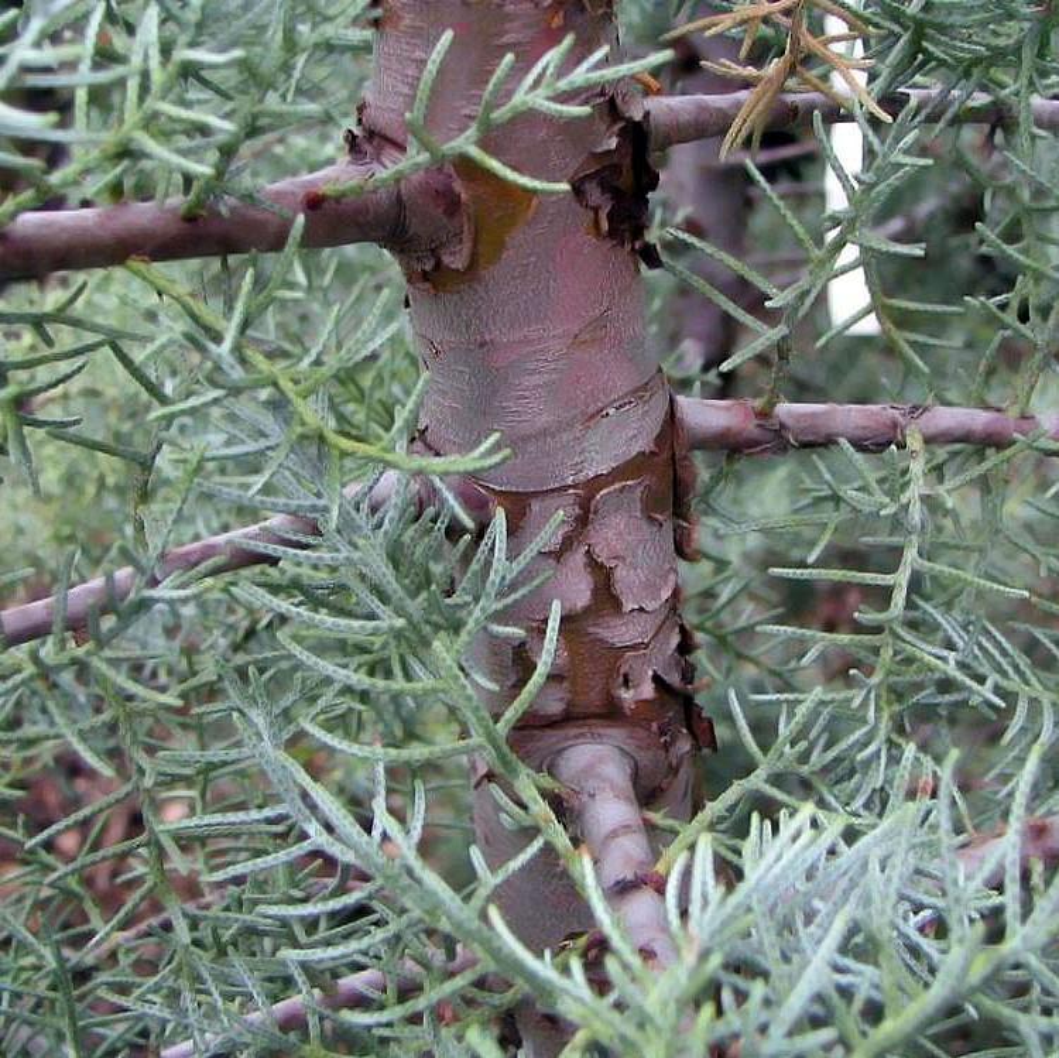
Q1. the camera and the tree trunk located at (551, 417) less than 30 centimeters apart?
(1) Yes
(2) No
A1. 2

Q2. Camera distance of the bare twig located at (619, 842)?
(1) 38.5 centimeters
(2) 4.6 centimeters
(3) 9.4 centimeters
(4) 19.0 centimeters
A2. 1

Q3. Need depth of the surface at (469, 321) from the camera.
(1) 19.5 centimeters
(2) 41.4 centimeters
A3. 2

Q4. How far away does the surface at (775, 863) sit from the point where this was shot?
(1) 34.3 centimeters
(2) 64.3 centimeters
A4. 1

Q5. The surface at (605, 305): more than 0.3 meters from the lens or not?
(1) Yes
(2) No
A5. 1

